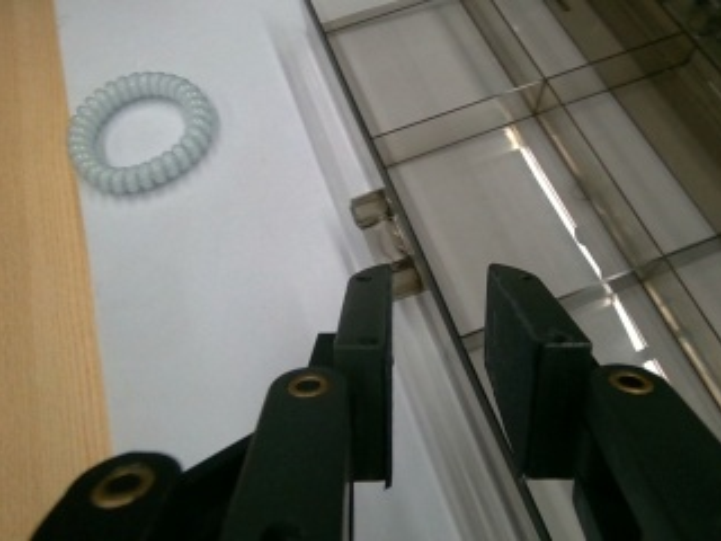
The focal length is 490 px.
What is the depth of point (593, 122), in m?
0.18
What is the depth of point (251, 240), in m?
0.16
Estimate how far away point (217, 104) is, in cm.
18.8
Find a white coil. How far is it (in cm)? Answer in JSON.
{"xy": [134, 179], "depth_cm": 17.0}
